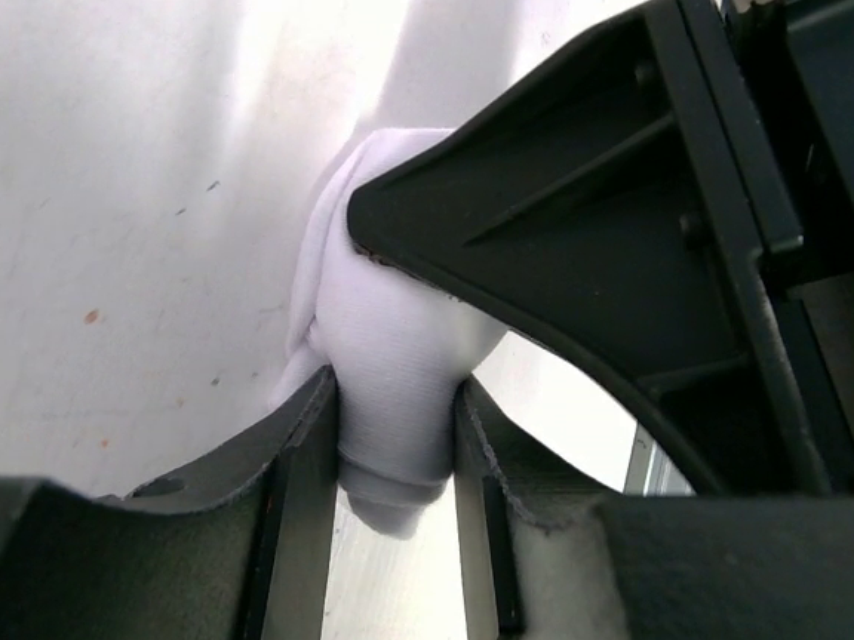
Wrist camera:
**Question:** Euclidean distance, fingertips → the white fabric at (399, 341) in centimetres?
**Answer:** 1.8

